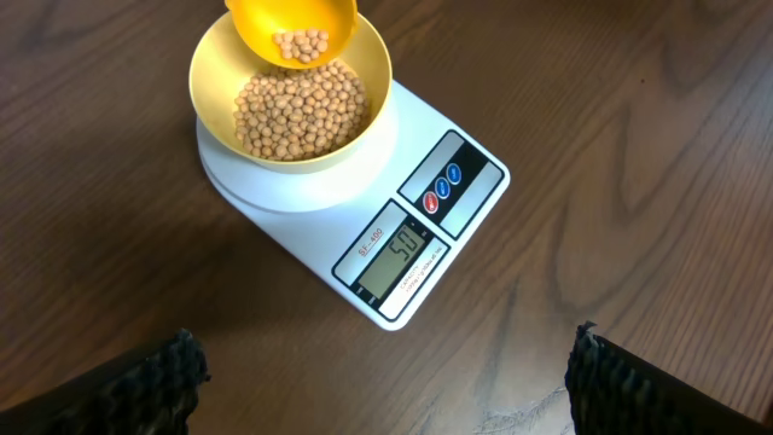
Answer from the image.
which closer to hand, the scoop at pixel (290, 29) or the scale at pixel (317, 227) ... scale
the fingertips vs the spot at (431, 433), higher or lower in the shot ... higher
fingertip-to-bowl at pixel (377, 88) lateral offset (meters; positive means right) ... -0.007
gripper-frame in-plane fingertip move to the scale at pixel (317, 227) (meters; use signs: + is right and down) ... [-0.049, 0.052]
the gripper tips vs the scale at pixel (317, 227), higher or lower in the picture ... lower
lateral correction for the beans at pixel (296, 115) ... left
